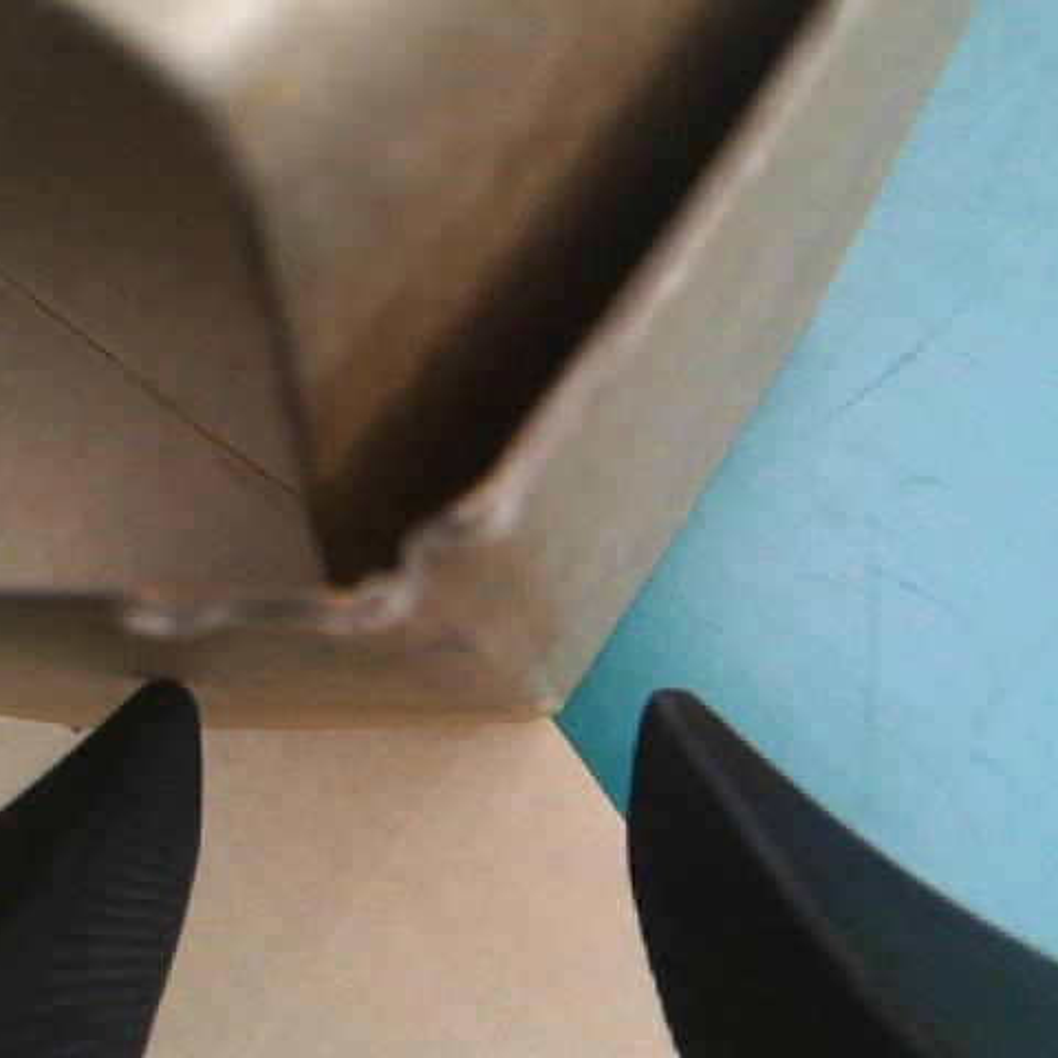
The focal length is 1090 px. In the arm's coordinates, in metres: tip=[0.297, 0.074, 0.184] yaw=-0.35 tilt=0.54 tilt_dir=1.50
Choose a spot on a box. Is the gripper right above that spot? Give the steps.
Box: at (65, 419)
Where the gripper would land: (485, 712)
Offset right in the picture ≈ -0.101 m
Offset up in the picture ≈ 0.064 m
Picture right, in the arm's axes = (cos(yaw), sin(yaw)) = (cos(-0.35), sin(-0.35)) = (0.939, -0.343)
Picture up, in the arm's axes = (-sin(yaw), cos(yaw)) = (0.343, 0.939)
Move = offset right · picture right + offset up · picture up = -0.101 · (0.939, -0.343) + 0.064 · (0.343, 0.939) = (-0.073, 0.095) m
New position = tip + move = (0.297, 0.074) + (-0.073, 0.095) = (0.224, 0.169) m
Distance to move = √((-0.073)² + 0.095²) = 0.120 m
Lined up (within 0.02 m)? 0.120 ≥ 0.02, so no
